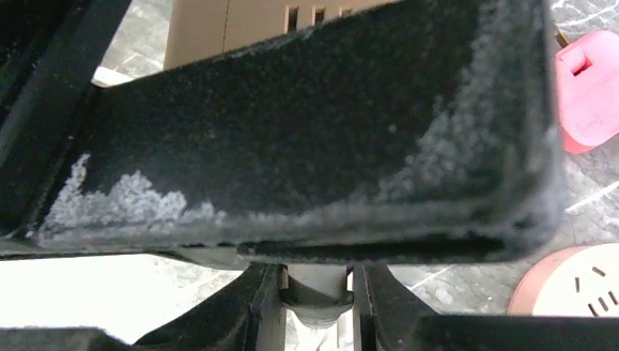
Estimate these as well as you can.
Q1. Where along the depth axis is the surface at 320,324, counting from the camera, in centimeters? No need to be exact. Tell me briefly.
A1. The camera is separated from the surface at 320,324 by 13 cm.

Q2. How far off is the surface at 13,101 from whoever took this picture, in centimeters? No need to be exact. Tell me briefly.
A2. In this image, the depth of the surface at 13,101 is roughly 6 cm.

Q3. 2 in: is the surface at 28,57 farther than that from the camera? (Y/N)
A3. Y

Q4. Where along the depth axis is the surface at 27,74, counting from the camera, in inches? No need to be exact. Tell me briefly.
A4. The range from the camera to the surface at 27,74 is 3 in.

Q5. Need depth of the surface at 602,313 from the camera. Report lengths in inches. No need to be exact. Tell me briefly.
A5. From the viewpoint of this photo, the surface at 602,313 is 8 in away.

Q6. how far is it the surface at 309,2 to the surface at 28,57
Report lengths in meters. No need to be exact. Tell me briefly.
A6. The distance from the surface at 309,2 to the surface at 28,57 is 0.07 m.

